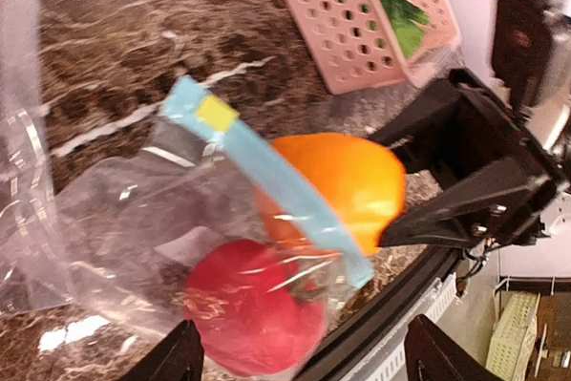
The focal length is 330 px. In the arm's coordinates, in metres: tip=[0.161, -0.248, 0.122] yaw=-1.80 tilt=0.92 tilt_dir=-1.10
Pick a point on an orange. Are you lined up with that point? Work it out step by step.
Orange: at (359, 176)
Spot straight below the gripper: (196, 290)
Offset right in the image ≈ 0.041 m
Offset up in the image ≈ 0.053 m
Image right, in the arm's axes = (cos(yaw), sin(yaw)) = (cos(-1.80), sin(-1.80)) = (-0.227, -0.974)
Image up, in the arm's axes = (-sin(yaw), cos(yaw)) = (0.974, -0.227)
Move = offset right × image right + offset up × image up = 0.041 × (-0.227, -0.974) + 0.053 × (0.974, -0.227) = (0.042, -0.052) m
Goal = tip + move = (0.161, -0.248) + (0.042, -0.052) = (0.203, -0.300) m
Distance to move = √(0.042² + (-0.052)²) = 0.067 m
Lined up (within 0.02 m)? 0.067 ≥ 0.02, so no
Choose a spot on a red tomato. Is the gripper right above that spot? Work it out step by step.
Red tomato: at (258, 332)
Spot straight below the gripper: (196, 290)
Offset right in the image ≈ 0.014 m
Offset up in the image ≈ -0.017 m
Image right, in the arm's axes = (cos(yaw), sin(yaw)) = (cos(-1.80), sin(-1.80)) = (-0.227, -0.974)
Image up, in the arm's axes = (-sin(yaw), cos(yaw)) = (0.974, -0.227)
Move = offset right × image right + offset up × image up = 0.014 × (-0.227, -0.974) + (-0.017) × (0.974, -0.227) = (-0.020, -0.010) m
Goal = tip + move = (0.161, -0.248) + (-0.020, -0.010) = (0.141, -0.258) m
Distance to move = √((-0.020)² + (-0.010)²) = 0.022 m
Lined up (within 0.02 m)? 0.022 ≥ 0.02, so no
